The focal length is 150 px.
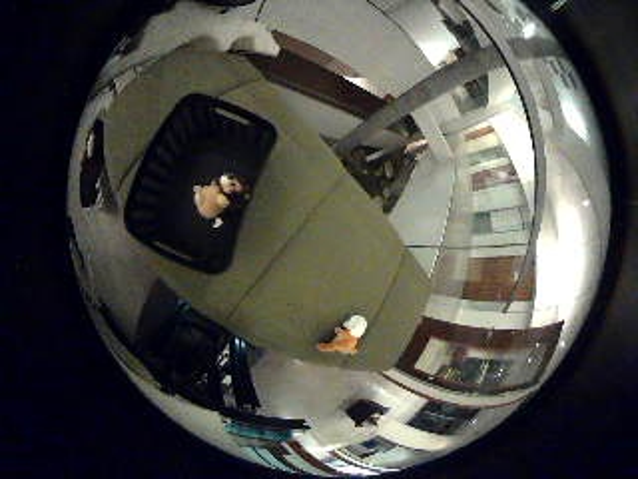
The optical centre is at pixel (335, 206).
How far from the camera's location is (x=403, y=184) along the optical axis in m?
4.958

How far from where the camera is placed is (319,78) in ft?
12.239

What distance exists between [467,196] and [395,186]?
2.680 m

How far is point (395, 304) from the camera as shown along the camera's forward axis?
27.33 inches

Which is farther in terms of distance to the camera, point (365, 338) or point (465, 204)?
point (465, 204)

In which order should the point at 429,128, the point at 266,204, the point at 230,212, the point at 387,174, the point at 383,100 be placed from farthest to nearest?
1. the point at 387,174
2. the point at 383,100
3. the point at 429,128
4. the point at 266,204
5. the point at 230,212

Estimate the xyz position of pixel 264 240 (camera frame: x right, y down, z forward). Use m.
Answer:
(-0.224, 0.113, 0.417)

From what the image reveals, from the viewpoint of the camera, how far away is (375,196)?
206.43 inches

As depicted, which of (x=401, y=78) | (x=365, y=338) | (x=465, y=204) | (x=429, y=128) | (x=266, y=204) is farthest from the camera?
(x=429, y=128)

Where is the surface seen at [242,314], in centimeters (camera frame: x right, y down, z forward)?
(-29.4, 34.1, 33.6)

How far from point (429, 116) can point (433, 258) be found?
406.5 cm

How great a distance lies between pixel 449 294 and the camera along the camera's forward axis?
1.549 m

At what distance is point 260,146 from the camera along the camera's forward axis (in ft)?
1.366

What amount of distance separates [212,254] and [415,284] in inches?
41.50

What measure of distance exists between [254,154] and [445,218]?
11.078 feet

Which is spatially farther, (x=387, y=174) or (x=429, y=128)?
(x=387, y=174)

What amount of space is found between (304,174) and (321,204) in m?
0.127

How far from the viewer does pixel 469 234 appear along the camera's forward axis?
2116mm

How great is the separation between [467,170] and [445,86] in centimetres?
232.6

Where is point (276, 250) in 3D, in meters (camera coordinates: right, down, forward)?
(-0.193, 0.148, 0.433)

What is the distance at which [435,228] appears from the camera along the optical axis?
2.652m

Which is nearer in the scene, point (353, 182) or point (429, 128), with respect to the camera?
point (353, 182)

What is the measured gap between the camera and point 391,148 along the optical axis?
235.83 inches
